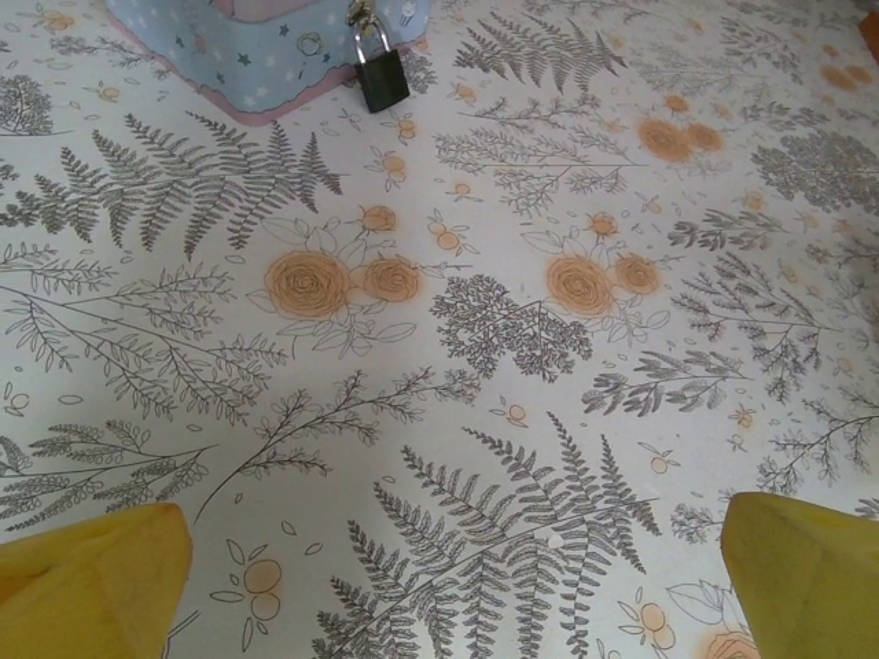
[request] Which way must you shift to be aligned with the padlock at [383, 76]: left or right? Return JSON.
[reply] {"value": "left"}
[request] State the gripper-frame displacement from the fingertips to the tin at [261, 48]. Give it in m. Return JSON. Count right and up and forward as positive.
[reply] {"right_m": -0.094, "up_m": 0.083, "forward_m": 0.229}
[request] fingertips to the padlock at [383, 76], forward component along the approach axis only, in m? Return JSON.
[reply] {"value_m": 0.286}
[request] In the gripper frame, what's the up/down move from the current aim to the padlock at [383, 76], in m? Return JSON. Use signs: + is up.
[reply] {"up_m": 0.070}
